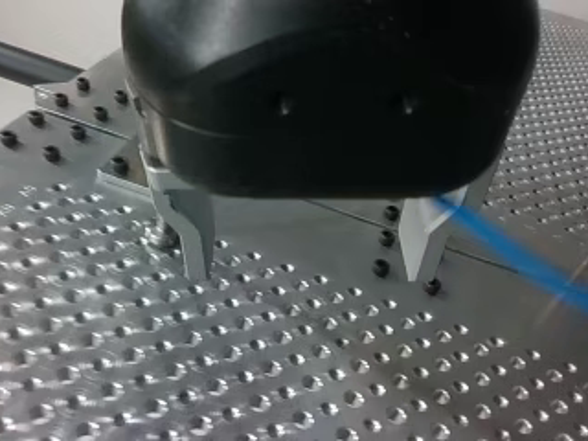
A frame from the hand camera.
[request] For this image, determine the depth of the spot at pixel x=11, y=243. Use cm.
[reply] 27.9 centimeters.
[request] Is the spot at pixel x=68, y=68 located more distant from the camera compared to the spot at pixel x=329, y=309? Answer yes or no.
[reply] Yes.
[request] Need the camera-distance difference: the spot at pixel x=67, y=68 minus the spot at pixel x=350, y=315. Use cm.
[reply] 18.3 centimeters.
